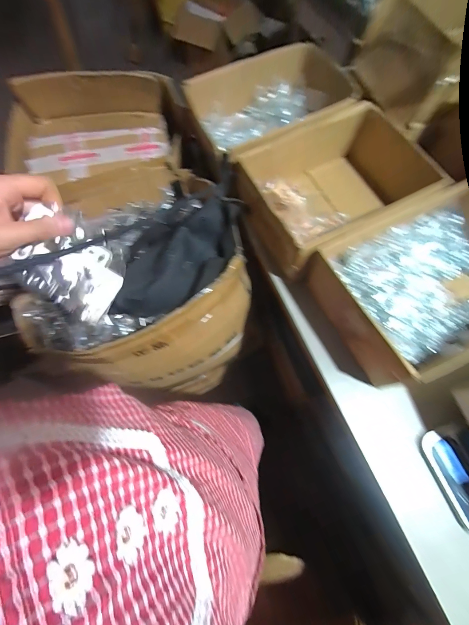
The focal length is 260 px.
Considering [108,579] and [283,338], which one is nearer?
[108,579]

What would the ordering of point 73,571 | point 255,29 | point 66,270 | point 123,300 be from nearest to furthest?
1. point 73,571
2. point 66,270
3. point 123,300
4. point 255,29

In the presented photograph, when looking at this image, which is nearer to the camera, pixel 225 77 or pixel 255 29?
pixel 225 77

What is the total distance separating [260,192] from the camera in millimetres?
509

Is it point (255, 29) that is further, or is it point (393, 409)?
point (255, 29)

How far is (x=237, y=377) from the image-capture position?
1002mm

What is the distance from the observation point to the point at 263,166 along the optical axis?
0.52m

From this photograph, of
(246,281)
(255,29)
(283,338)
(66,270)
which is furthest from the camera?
(255,29)

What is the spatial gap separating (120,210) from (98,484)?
0.62 meters

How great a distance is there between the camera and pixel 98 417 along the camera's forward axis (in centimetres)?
23.0

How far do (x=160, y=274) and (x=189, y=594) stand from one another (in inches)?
16.24

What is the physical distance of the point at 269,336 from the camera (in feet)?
3.23

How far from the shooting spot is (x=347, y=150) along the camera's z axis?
622 mm

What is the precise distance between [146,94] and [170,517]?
3.073ft

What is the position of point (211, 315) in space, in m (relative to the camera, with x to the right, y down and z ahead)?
(-0.048, 0.007, 0.547)

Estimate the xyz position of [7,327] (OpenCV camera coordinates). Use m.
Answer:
(-0.722, 0.049, 0.834)

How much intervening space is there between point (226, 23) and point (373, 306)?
2.10 meters

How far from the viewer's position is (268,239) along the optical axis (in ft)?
1.91

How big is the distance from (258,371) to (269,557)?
547 millimetres

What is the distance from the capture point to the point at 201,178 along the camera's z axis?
0.63 meters

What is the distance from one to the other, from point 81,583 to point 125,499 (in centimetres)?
4.7

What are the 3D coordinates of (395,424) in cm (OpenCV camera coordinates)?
(28.5, 19.9, 46.4)

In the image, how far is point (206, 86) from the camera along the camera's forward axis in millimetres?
606
